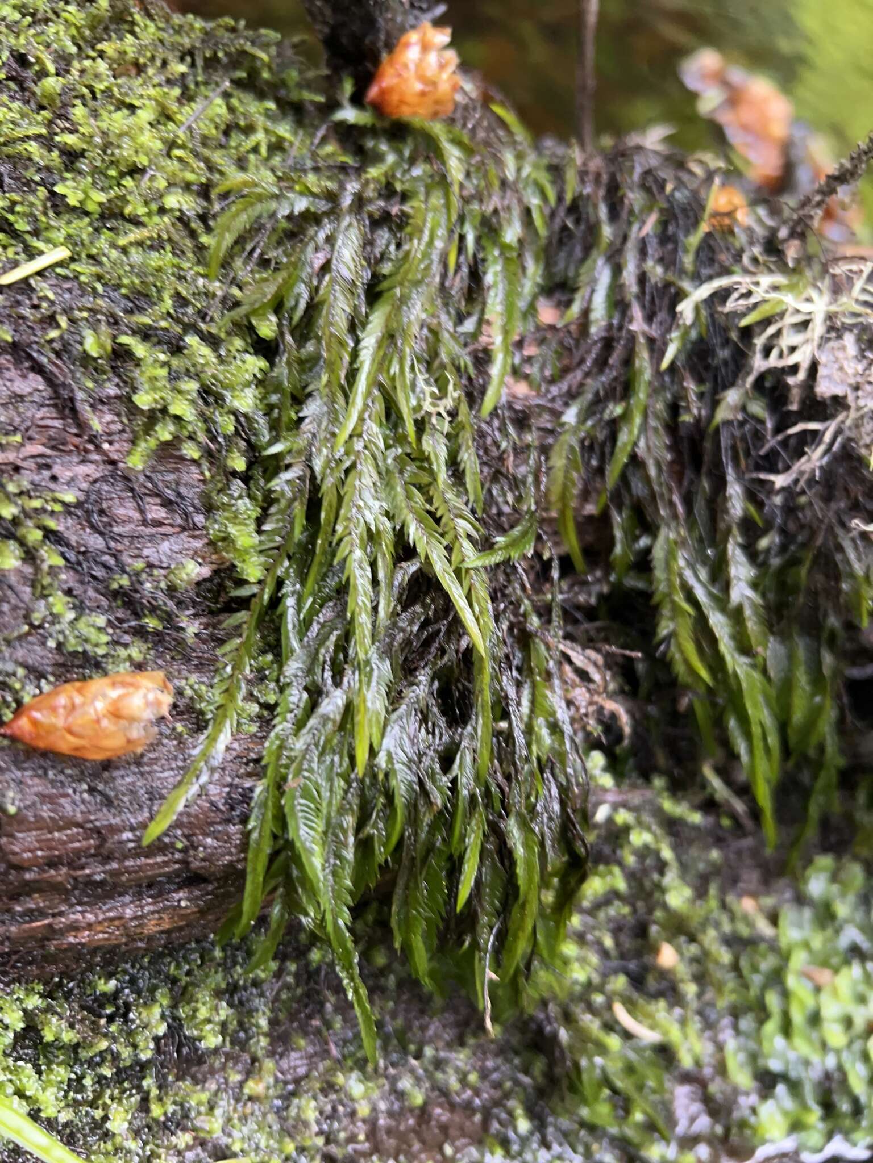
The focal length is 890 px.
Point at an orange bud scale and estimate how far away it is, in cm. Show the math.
Location: (417, 76)
Opposite edges: (389, 116), (450, 29)
Span in the image = √((450 - 389)² + (116 - 29)²) = 106 px
Real span ≈ 1.1 cm
Depth = focal length × real span / span in the image = 890 × 1.1 / 106 = 9.2 cm
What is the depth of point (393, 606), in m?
0.079
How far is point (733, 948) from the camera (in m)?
0.111
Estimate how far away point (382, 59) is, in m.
0.093
